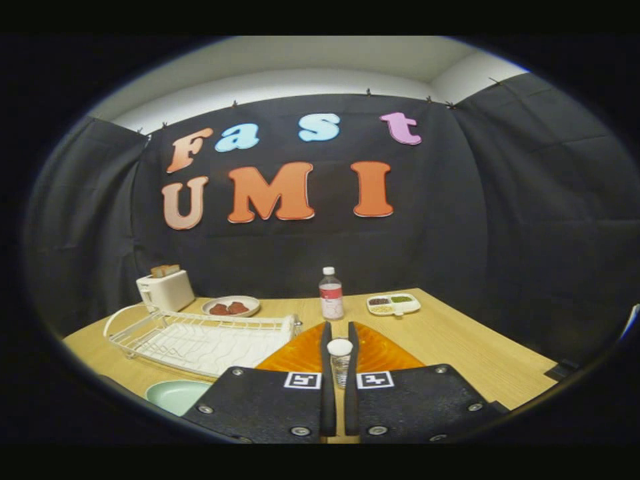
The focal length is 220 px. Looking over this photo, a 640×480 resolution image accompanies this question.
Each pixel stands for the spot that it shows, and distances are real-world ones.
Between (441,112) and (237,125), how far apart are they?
3.226ft

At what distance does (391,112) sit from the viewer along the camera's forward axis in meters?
0.80

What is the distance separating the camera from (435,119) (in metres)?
0.79

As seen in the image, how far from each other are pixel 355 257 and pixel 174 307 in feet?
2.29

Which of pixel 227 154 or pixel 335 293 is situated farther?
pixel 227 154

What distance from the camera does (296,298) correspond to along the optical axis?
31.31 inches

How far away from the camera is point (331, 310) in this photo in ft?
1.88

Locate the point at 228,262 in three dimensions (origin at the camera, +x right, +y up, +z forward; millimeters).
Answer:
(-357, -96, 792)

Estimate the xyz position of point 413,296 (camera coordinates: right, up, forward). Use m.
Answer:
(0.307, -0.213, 0.655)

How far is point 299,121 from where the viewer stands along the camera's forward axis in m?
0.79

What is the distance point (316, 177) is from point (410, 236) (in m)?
0.44

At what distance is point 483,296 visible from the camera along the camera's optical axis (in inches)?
30.63

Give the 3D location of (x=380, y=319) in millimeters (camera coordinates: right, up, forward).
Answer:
(170, -257, 567)

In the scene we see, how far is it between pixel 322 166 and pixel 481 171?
0.74 m

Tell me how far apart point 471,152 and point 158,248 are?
60.03 inches

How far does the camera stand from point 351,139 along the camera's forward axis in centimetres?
79.3

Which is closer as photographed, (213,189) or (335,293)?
(335,293)

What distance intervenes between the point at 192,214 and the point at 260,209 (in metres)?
0.31

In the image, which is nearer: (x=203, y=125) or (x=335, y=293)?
(x=335, y=293)

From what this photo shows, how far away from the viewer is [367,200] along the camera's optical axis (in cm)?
79.1

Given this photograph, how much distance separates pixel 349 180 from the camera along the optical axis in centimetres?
79.2
